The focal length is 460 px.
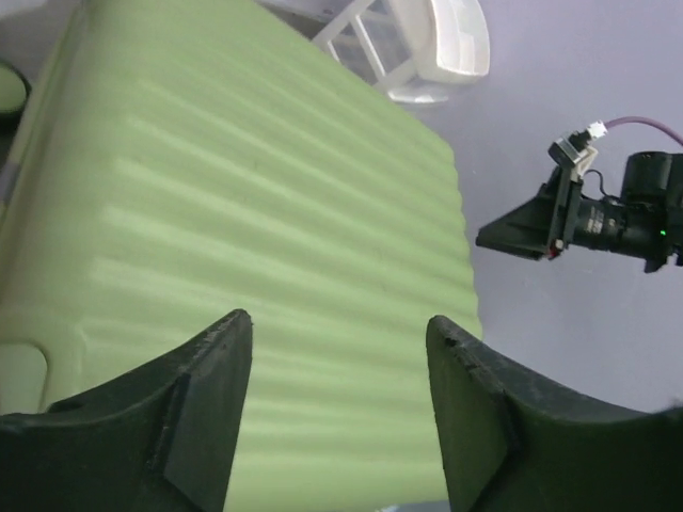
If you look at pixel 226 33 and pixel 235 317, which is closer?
pixel 235 317

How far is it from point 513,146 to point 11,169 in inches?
30.82

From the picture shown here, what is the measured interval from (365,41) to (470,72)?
181mm

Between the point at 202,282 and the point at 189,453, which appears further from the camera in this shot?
the point at 202,282

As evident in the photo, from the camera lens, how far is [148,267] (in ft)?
0.773

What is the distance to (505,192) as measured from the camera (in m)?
0.880

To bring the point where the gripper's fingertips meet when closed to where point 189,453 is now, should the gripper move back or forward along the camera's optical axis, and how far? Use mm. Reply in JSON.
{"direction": "back", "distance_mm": 67}

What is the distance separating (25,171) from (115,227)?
0.102 meters

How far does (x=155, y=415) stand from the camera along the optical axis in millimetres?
68

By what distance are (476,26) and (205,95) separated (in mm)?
676

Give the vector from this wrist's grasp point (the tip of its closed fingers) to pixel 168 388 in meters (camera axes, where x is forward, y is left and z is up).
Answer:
(-0.070, 0.028, -0.004)

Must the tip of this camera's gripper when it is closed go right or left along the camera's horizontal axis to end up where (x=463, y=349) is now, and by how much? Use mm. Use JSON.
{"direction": "right", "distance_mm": 28}

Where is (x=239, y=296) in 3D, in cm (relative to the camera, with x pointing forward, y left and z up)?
(26.8, 5.9, -2.3)

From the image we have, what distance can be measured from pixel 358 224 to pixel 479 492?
29.7 cm

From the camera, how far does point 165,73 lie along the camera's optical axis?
0.285 meters

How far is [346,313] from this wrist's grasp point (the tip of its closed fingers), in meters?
0.180

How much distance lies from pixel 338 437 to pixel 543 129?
0.726m

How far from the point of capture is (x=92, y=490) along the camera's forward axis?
0.185 feet

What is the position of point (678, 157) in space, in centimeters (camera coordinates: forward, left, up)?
(50.2, -37.2, 10.9)

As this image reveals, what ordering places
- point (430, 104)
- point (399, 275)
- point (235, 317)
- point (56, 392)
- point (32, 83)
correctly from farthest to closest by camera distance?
point (430, 104) > point (32, 83) > point (399, 275) > point (56, 392) > point (235, 317)

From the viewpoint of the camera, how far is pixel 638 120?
2.350 feet

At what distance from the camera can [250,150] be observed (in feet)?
1.028

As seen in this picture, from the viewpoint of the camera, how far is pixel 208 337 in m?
0.106

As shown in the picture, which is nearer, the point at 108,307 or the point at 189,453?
the point at 189,453

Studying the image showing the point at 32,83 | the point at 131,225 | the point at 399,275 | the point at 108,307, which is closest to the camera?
the point at 108,307

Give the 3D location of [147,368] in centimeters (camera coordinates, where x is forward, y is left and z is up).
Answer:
(8.9, 3.7, -2.2)

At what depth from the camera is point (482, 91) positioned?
868 millimetres
